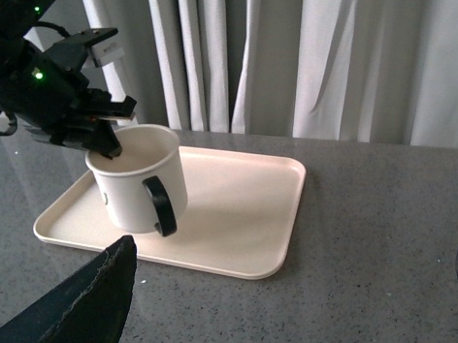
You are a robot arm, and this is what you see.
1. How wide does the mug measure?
Best guess: 8.3 centimetres.
